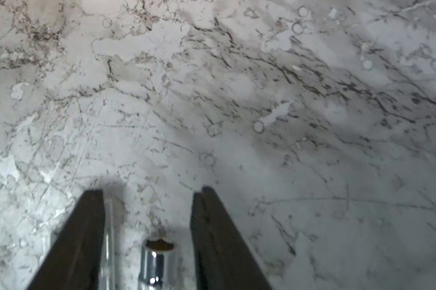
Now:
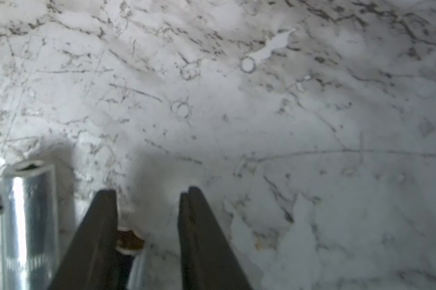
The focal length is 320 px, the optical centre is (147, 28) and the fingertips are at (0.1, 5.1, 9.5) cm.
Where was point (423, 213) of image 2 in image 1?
[398, 252]
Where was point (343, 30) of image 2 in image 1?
[331, 103]
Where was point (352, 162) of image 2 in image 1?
[340, 207]
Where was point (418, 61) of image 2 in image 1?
[389, 130]
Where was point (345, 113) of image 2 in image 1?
[334, 168]
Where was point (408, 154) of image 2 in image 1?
[384, 203]
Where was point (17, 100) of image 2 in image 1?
[83, 147]
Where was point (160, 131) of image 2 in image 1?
[191, 176]
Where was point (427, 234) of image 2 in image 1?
[402, 270]
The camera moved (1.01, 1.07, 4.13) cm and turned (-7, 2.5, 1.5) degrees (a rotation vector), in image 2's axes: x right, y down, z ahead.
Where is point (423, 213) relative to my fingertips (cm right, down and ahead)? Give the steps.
Match in image 1: (398, 252)
Lens distortion: small
With the camera's turn undone = (398, 252) rotated by (7, -2.5, -1.5) degrees = (365, 187)
Disparity in x = 365 - 423 = -58 px
Pixels from centre = 365 - 147 = 218 px
Depth = (focal length * move right - pixels from centre * move ahead) / disparity = (320 * 1.01 - 218 * 4.13) / (-58) = (323.2 - 900.34) / (-58) = -577.14 / (-58) = 10.0 cm
Right of the camera: about 8.6 cm
Down from the camera: about 5.4 cm
From the fingertips = (right, down, depth) - fingertips = (8.6, 5.4, 10.0) - (0.1, 5.1, 9.5) = (8.5, 0.3, 0.5) cm
Between the fingers? no
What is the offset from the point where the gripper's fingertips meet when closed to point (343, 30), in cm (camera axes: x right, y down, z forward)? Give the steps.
Match in image 1: (331, 103)
Lens distortion: small
With the camera's turn undone = (331, 103) rotated by (7, -2.5, -1.5) degrees = (311, 57)
Disparity in x = 311 - 343 = -32 px
Pixels from centre = 311 - 147 = 164 px
Depth = (focal length * move right - pixels from centre * move ahead) / disparity = (320 * 1.01 - 164 * 4.13) / (-32) = (323.2 - 677.32) / (-32) = -354.12 / (-32) = 11.1 cm
Right of the camera = (x - centre x) * depth / focal length = (343 - 147) * 11.1 / 320 = 6.8 cm
Down from the camera = (y - centre y) * depth / focal length = (30 - 28) * 11.1 / 320 = 0.1 cm
From the fingertips = (right, down, depth) - fingertips = (6.8, 0.1, 11.1) - (0.1, 5.1, 9.5) = (6.7, -5.0, 1.6) cm
Between the fingers? no
